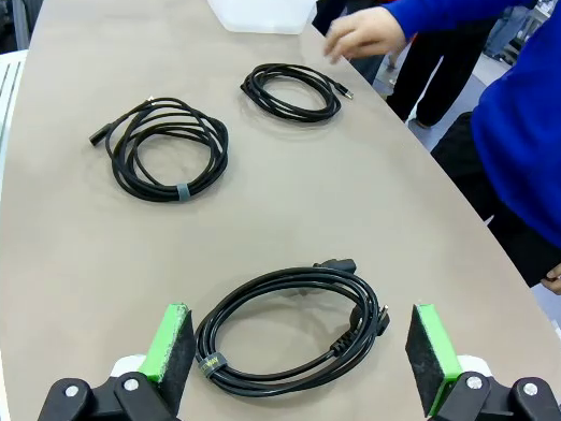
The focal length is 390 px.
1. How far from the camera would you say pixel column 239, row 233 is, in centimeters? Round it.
Approximately 40 centimeters.
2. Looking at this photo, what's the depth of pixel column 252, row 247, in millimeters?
Approximately 396 millimeters.
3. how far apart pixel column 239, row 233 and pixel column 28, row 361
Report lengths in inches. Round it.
Approximately 10 inches.
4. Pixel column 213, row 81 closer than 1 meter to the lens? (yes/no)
Yes.
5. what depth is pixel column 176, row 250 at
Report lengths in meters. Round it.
Approximately 0.37 meters.
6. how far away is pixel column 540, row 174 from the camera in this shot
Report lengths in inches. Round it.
Approximately 21 inches.
